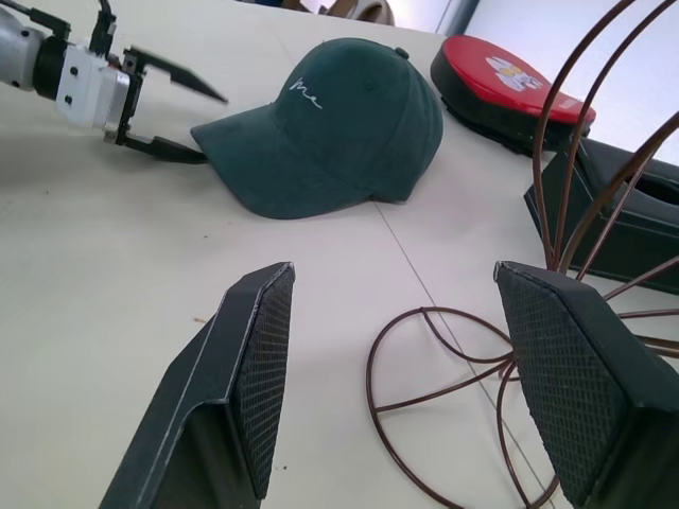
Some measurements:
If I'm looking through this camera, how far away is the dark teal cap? 15.0 inches
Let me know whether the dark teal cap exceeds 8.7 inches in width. No
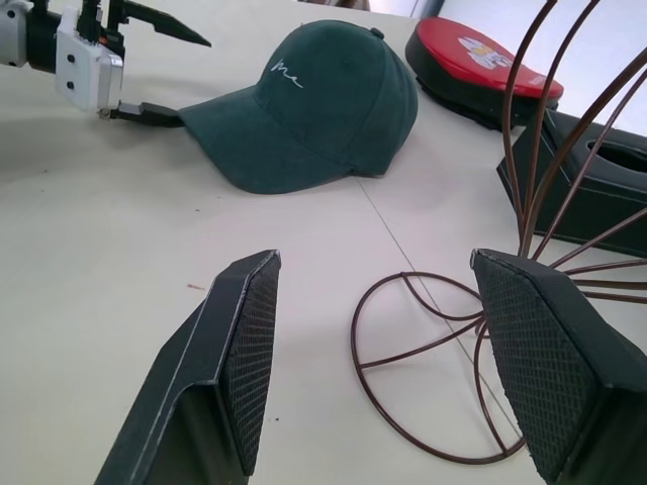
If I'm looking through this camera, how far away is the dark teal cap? 15.1 inches
